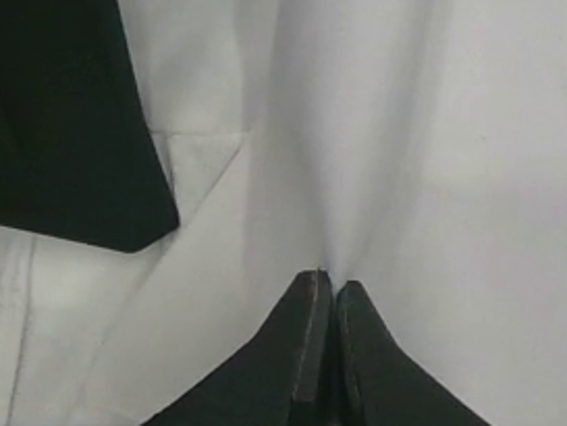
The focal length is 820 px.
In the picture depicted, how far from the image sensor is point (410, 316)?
168 mm

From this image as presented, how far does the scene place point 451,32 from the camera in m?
0.169

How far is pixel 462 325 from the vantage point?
0.553 ft

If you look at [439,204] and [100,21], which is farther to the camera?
[439,204]

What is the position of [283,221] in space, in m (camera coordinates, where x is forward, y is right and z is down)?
(0.162, 0.000, 0.002)

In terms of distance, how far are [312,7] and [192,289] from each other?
64 millimetres

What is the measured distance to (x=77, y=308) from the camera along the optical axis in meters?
0.176

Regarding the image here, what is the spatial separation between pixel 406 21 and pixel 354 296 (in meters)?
0.055

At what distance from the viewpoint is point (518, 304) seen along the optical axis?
16.9 centimetres

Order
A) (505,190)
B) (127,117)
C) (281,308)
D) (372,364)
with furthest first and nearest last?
(505,190) → (127,117) → (281,308) → (372,364)

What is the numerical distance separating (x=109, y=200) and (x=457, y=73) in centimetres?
7.5

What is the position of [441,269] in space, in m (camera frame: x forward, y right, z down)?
(0.168, 0.033, 0.012)

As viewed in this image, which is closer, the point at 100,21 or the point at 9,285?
the point at 100,21

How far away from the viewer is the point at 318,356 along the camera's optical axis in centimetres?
10.3

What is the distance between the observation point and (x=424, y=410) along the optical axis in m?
0.085

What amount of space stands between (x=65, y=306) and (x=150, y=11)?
65 millimetres

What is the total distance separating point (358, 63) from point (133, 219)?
5.3 centimetres

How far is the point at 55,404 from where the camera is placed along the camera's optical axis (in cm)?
17.6

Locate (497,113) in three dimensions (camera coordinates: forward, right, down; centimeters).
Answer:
(16.8, 4.5, -2.1)

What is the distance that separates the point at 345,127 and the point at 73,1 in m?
0.051

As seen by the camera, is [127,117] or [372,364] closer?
[372,364]

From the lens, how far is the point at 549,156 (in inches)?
6.58

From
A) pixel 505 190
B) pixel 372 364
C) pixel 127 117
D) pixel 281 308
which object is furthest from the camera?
pixel 505 190
